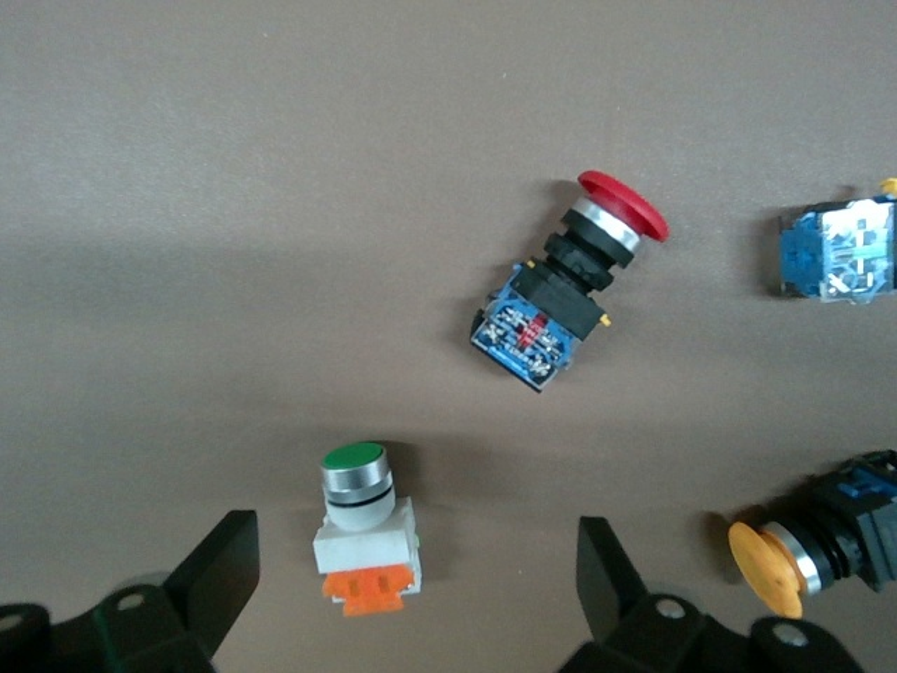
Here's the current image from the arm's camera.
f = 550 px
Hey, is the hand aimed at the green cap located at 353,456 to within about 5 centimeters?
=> Yes
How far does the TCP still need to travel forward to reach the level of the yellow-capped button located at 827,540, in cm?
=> About 4.0 centimeters
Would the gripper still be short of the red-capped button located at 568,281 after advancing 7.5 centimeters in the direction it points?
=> No
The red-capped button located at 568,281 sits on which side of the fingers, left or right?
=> Right
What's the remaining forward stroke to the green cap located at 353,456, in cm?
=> About 5.5 centimeters
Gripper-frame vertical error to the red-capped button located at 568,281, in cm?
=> Up: 8.1 centimeters
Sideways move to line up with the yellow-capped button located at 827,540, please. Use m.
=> Right: 0.153 meters
